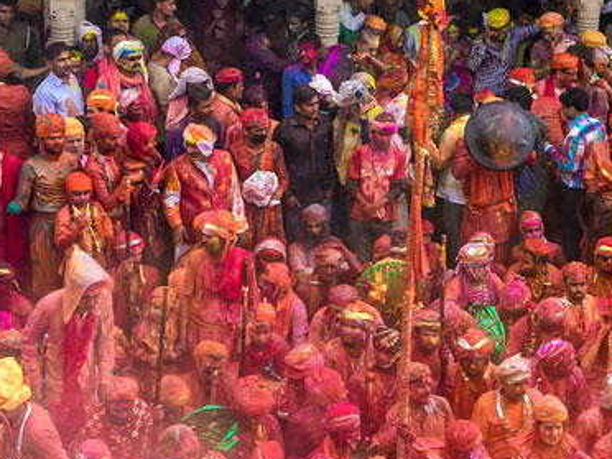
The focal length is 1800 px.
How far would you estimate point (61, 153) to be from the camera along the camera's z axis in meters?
10.2

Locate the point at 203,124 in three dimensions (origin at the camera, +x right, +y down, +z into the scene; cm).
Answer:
(-60, -62, 1076)

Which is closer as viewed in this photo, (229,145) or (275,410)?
(275,410)

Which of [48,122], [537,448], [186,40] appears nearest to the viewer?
[537,448]

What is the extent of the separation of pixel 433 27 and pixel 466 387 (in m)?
1.74

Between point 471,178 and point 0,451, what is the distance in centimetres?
376

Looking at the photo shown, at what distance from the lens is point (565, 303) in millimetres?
8982

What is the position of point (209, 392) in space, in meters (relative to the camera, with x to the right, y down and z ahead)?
(-0.45, 0.77, 8.63)

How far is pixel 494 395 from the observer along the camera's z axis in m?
8.26

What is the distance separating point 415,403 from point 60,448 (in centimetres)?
160

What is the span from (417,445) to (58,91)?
4419 millimetres

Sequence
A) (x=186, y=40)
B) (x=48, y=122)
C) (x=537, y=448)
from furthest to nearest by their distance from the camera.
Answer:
(x=186, y=40), (x=48, y=122), (x=537, y=448)

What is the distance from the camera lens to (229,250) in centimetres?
928

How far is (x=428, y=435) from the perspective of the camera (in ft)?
26.7

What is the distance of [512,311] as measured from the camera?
30.7 feet

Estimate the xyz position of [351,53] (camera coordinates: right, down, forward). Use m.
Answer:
(0.32, -1.23, 12.62)

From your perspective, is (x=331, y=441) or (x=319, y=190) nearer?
(x=331, y=441)

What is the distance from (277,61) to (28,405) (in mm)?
5716

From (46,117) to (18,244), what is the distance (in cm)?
83

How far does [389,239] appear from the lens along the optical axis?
32.1 ft

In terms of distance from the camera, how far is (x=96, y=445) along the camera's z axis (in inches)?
305

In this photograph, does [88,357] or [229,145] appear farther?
[229,145]

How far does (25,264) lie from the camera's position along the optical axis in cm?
1062
